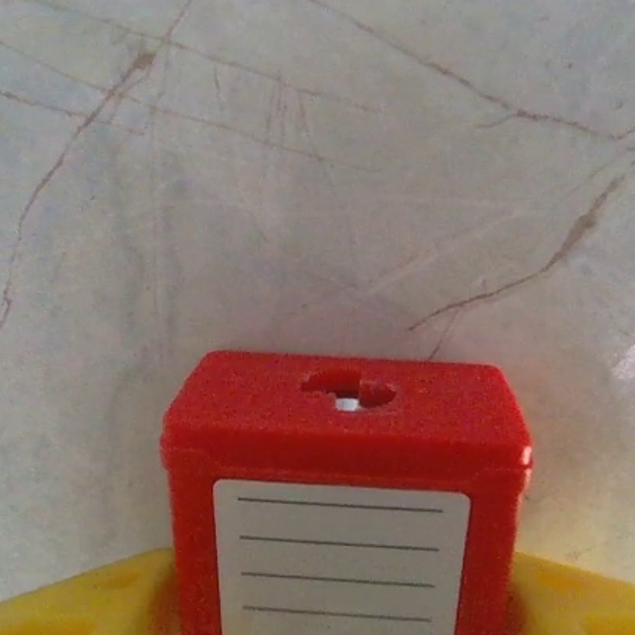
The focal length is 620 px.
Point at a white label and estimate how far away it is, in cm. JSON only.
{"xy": [340, 576], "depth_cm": 6.8}
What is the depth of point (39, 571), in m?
0.098
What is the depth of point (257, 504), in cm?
6.5
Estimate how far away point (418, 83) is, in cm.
6.8
